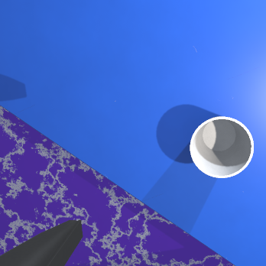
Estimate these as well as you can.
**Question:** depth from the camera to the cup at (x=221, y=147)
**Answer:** Roughly 15.7 inches

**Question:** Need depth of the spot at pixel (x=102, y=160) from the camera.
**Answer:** Roughly 17.8 inches

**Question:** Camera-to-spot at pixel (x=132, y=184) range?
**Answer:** Roughly 17.7 inches

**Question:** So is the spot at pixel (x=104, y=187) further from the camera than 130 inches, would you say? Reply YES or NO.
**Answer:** NO

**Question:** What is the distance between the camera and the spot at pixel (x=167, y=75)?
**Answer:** Roughly 15.8 inches

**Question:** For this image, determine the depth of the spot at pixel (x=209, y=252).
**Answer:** Roughly 53.9 inches

